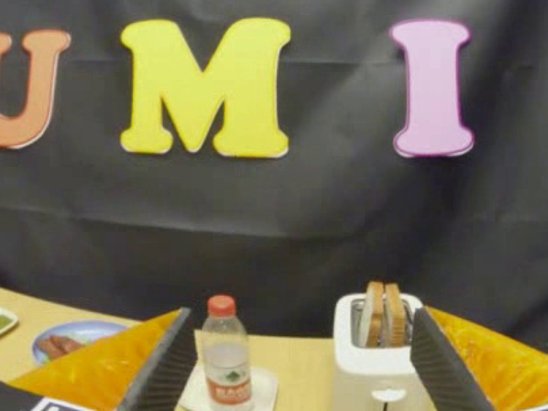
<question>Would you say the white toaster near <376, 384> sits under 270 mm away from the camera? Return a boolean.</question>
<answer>False</answer>
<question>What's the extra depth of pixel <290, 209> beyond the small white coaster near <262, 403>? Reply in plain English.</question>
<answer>Behind the small white coaster near <262, 403>, at a greater camera distance, sits pixel <290, 209>, by 289 mm.</answer>
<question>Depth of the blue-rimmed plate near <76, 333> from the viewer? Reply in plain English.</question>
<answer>The distance from the camera to the blue-rimmed plate near <76, 333> is 710 mm.</answer>
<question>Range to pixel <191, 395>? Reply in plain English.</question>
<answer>Relative to the camera, pixel <191, 395> sits at a depth of 588 mm.</answer>
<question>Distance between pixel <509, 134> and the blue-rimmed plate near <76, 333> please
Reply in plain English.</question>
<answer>The actual distance between pixel <509, 134> and the blue-rimmed plate near <76, 333> is close to 973 mm.</answer>
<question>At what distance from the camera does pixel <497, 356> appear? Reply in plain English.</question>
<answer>The range from the camera to pixel <497, 356> is 109 mm.</answer>
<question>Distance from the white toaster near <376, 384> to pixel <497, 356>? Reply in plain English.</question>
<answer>A string stretched from pixel <497, 356> to the white toaster near <376, 384> would measure 369 mm.</answer>
